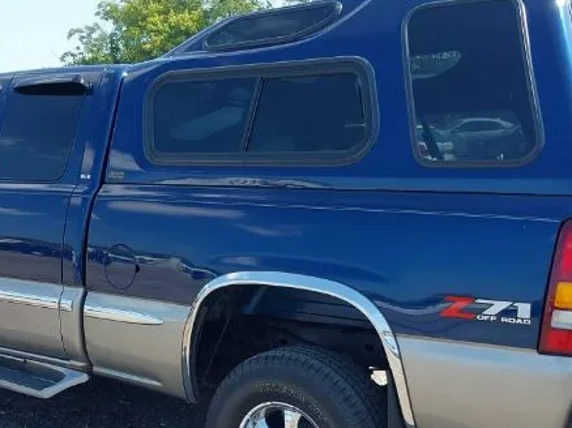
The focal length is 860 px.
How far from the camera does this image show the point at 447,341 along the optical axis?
2967mm

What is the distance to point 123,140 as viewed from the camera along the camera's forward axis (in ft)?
13.4

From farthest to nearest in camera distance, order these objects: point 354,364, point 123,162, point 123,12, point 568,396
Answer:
point 123,12 → point 123,162 → point 354,364 → point 568,396

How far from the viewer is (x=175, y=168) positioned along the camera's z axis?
3848 mm

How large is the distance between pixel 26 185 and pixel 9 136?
0.39 meters

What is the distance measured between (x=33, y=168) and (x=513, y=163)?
249cm

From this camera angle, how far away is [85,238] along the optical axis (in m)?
3.98

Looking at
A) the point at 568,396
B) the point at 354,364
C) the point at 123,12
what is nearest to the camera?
the point at 568,396

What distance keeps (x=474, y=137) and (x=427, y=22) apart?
20.0 inches

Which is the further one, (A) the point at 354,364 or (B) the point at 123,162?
(B) the point at 123,162

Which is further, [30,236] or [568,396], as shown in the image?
[30,236]

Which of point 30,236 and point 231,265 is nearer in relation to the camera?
point 231,265

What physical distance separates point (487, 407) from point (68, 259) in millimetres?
2076

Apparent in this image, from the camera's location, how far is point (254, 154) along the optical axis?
3.65 meters

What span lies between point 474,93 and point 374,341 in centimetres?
106

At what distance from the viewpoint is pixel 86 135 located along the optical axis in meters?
4.19

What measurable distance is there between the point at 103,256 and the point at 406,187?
1.50 meters

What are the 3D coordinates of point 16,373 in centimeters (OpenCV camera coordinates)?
(-138, 82, 431)

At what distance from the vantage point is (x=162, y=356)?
3.73m

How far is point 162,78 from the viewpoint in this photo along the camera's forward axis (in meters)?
4.04

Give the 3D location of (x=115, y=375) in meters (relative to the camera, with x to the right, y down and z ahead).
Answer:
(-0.80, 0.75, 3.97)

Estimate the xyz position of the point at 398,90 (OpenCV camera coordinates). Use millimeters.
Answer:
(425, -464, 3305)

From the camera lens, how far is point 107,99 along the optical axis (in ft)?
13.8
